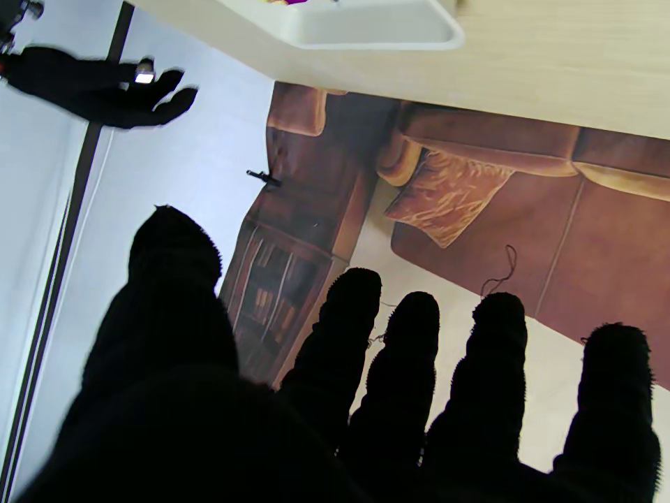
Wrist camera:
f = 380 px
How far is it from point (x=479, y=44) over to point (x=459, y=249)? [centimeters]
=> 51.0 cm
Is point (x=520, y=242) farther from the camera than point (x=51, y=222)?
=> no
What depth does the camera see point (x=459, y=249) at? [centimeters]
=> 85.8 cm
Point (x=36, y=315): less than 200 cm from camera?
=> yes
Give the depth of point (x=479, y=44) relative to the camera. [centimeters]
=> 41.5 cm
